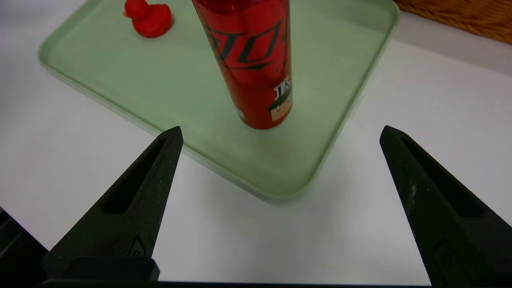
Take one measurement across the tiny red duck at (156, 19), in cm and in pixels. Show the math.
Real size ≈ 4.5 cm
Opposite edges: (131, 19), (171, 19)
Size in pixels = 171 - 131 = 40 px
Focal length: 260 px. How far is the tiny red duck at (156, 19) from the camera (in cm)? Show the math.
Depth = focal length * real size / size in pixels = 260 * 4.5 / 40 = 29.2 cm
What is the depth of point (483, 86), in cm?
25.1
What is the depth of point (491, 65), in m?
0.259
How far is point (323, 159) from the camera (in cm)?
23.5
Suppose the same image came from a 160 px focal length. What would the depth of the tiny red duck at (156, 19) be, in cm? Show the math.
Depth = focal length * real size / size in pixels = 160 * 4.5 / 40 = 18.0 cm
